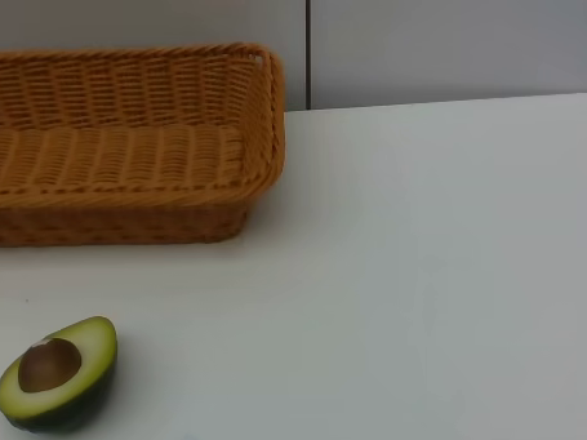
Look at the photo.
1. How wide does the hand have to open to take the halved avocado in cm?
7.5cm
